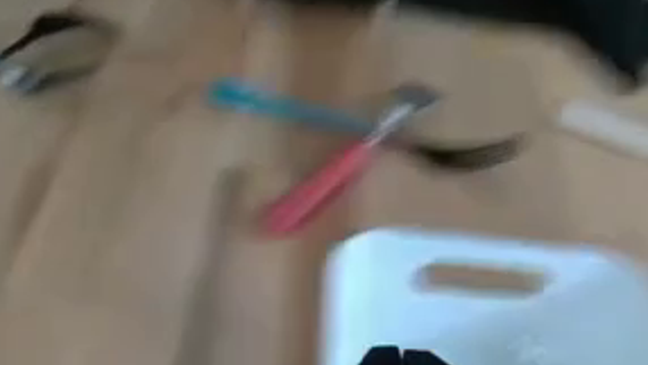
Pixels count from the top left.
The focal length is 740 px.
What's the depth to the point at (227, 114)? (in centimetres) 47.9 cm
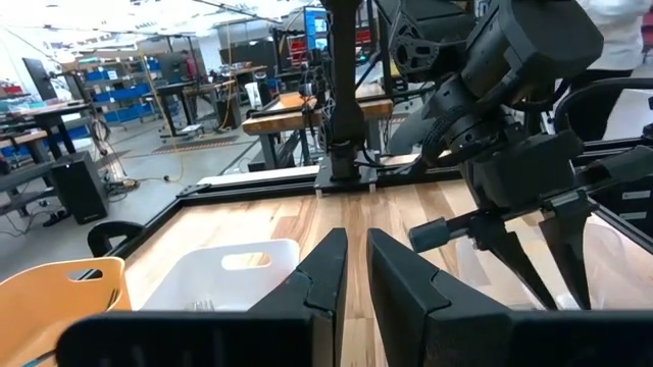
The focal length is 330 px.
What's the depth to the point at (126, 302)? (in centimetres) 37.6 cm
